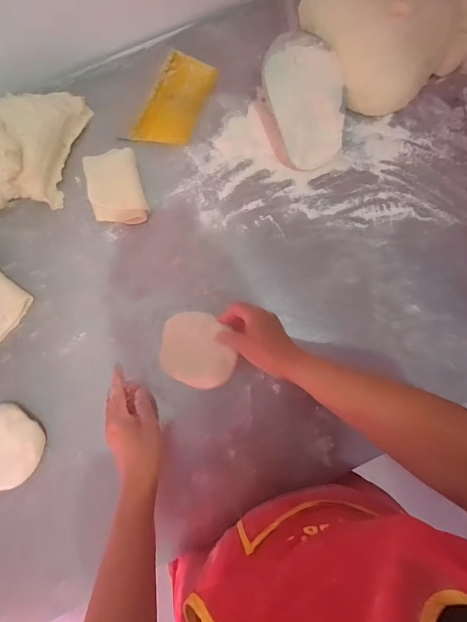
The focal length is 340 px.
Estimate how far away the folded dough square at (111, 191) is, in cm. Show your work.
Edge pixels: (110, 150), (130, 225)
True span ≈ 12.8 cm
Apparent span = sqrt((130 - 110)^2 + (225 - 150)^2) = 78 px
Distance from the camera = focal length * true span / apparent span = 340 * 12.8 / 78 = 55.8 cm
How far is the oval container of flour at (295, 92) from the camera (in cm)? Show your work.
Edge pixels: (298, 30), (302, 171)
True span ≈ 23.3 cm
Apparent span = sqrt((302 - 298)^2 + (171 - 30)^2) = 141 px
Distance from the camera = focal length * true span / apparent span = 340 * 23.3 / 141 = 56.2 cm
